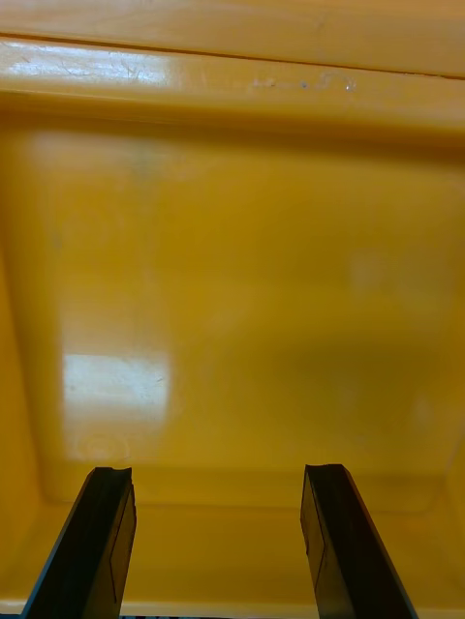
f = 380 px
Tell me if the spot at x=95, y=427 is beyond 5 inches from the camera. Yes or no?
yes
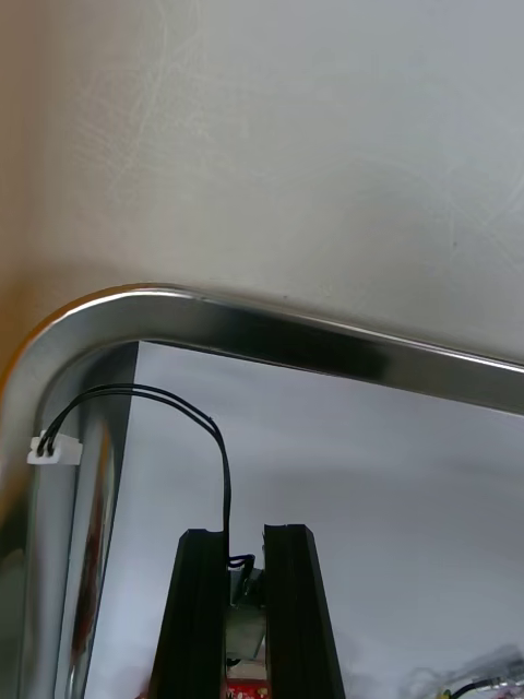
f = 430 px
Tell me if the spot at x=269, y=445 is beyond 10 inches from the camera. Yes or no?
no
